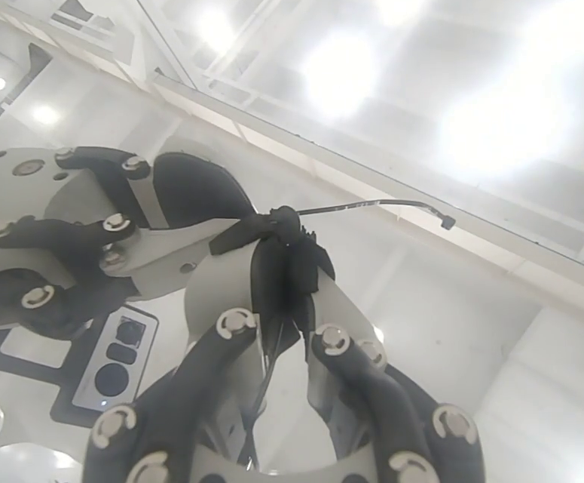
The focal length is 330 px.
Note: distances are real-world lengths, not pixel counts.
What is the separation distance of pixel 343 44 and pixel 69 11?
12.576 ft

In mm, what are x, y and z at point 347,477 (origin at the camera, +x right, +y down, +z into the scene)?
(11, 48, 66)

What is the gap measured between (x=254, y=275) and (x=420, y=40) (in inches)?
178.38

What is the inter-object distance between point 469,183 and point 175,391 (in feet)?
10.334

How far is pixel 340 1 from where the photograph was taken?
12.949 ft

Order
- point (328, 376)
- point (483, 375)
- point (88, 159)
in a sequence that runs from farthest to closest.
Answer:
point (483, 375) → point (88, 159) → point (328, 376)

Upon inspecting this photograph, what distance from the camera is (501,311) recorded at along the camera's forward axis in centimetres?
311.1

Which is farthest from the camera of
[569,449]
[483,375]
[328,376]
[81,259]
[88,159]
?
[483,375]

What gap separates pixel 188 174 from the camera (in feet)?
0.573

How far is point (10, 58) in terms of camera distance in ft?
17.699

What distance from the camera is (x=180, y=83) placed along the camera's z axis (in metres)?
3.463

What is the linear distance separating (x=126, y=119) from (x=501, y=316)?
5.385 metres

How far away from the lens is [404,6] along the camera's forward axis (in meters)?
3.810

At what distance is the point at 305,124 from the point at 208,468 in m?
3.537

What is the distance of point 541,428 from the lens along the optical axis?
2246 mm

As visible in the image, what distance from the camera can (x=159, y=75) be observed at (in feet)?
11.295

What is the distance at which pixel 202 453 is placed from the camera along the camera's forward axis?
2.75 inches

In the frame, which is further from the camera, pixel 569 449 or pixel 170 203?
pixel 569 449

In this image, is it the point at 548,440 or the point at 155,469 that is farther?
the point at 548,440

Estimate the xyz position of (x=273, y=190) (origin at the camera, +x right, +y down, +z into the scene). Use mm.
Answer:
(-227, -592, 3991)

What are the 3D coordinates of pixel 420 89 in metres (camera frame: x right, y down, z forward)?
(1.364, -1.610, 3.652)

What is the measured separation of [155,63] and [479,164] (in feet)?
10.283

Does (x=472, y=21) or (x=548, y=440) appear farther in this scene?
(x=472, y=21)
